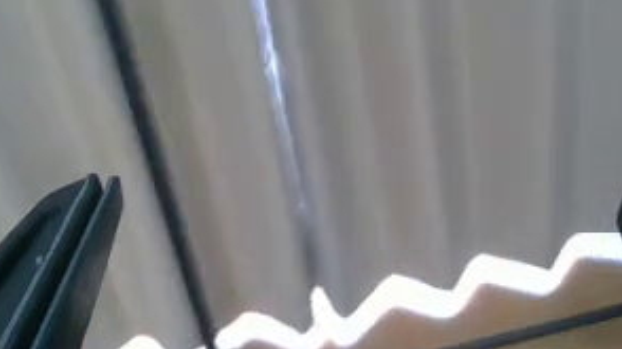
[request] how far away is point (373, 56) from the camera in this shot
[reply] 98.1 cm.
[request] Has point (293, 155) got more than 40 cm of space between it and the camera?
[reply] Yes.
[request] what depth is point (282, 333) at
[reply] 117.0 cm.
